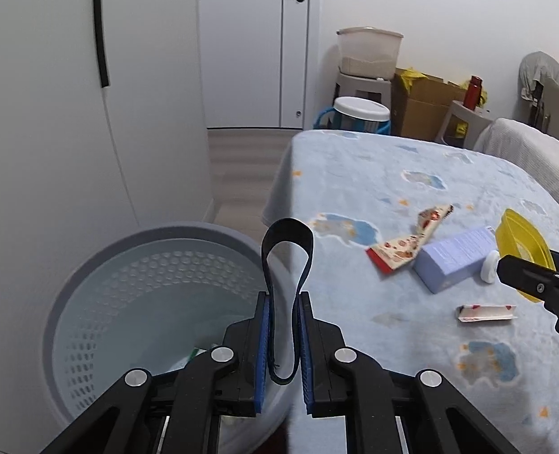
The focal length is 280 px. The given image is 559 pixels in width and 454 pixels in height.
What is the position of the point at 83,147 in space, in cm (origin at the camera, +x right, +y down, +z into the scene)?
(-30.4, -12.7, 33.7)

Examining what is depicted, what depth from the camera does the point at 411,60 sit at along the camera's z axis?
1418 mm

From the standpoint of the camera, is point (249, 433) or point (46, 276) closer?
point (249, 433)

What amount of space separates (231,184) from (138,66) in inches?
33.95

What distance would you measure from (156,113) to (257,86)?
4.259 ft

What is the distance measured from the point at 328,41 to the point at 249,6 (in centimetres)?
54.7

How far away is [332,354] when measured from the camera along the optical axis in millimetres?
75

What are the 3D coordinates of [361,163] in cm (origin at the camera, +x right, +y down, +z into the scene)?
(14.9, -11.7, 47.8)

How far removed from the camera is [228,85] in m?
1.660

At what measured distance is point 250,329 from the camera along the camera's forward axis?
0.299 feet

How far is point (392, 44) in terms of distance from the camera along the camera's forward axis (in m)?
1.173

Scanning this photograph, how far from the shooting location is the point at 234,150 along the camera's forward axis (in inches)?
62.72

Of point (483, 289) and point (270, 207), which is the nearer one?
point (483, 289)

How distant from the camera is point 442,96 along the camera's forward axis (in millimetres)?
1253

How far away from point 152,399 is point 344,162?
473 mm

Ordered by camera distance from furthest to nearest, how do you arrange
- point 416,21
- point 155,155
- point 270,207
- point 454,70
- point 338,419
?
point 454,70 > point 416,21 > point 270,207 > point 155,155 > point 338,419

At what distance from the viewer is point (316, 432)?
15.5 cm

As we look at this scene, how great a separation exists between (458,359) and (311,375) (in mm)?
210

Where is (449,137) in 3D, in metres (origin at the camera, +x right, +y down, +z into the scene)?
(0.937, -0.507, 1.259)

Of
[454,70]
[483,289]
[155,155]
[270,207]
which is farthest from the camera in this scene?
[454,70]

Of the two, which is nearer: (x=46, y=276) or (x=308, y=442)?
(x=308, y=442)

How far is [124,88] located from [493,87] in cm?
225.2

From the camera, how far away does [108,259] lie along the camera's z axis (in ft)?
0.921
